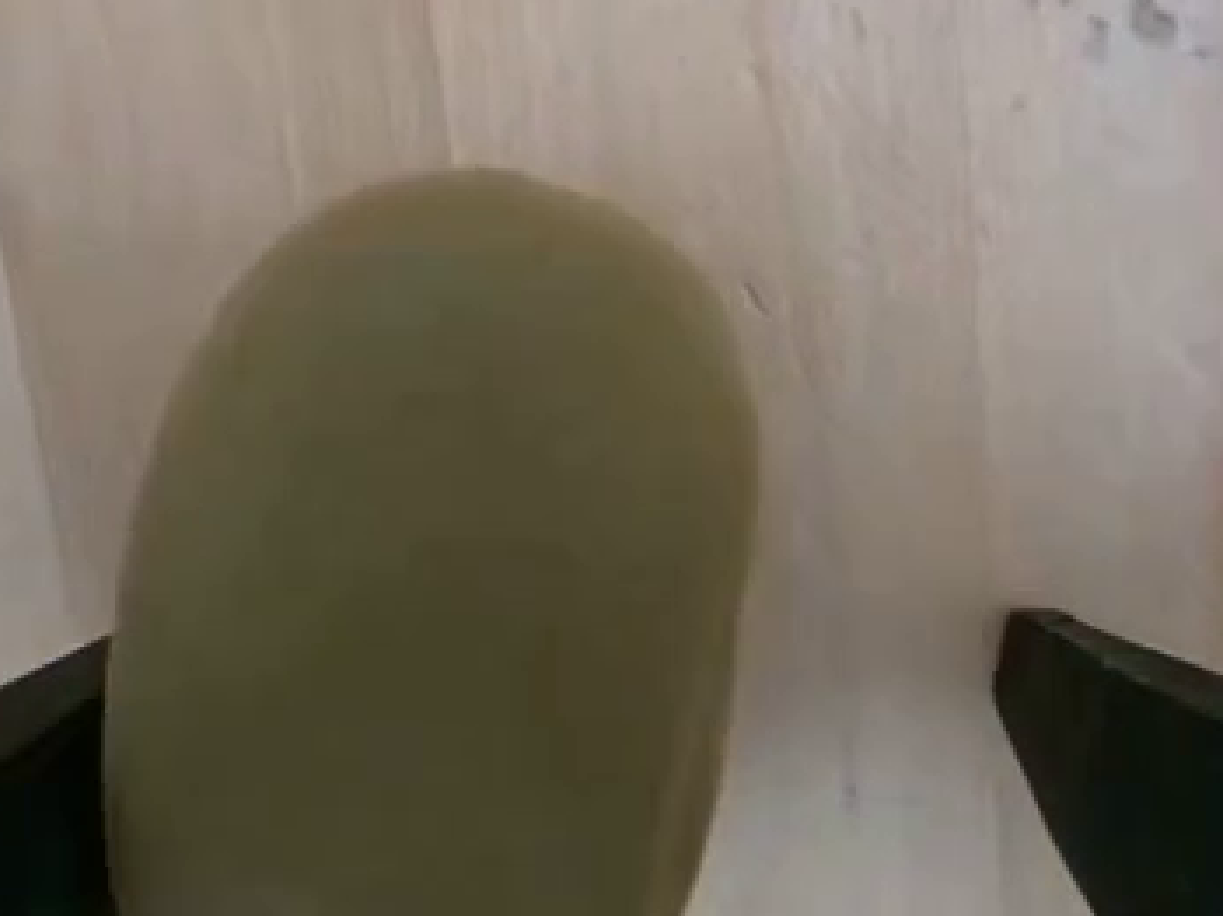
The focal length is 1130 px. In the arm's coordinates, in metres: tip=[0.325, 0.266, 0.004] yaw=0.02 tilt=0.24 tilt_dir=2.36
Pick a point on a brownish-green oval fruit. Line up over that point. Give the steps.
Brownish-green oval fruit: at (424, 620)
Spot straight below the gripper: (591, 663)
Offset right in the image: about -0.010 m
Offset up in the image: about 0.014 m
Image right, in the arm's axes = (cos(yaw), sin(yaw)) = (cos(0.02), sin(0.02)) = (1.000, 0.020)
Image up, in the arm's axes = (-sin(yaw), cos(yaw)) = (-0.020, 1.000)
Move = offset right * image right + offset up * image up = -0.010 * (1.000, 0.020) + 0.014 * (-0.020, 1.000) = (-0.010, 0.014) m
Goal = tip + move = (0.325, 0.266) + (-0.010, 0.014) = (0.315, 0.280) m
Length of the move = sqrt((-0.010)^2 + 0.014^2) = 0.017 m
Lined up to begin with (within 0.02 m)? 0.017 < 0.02, so yes
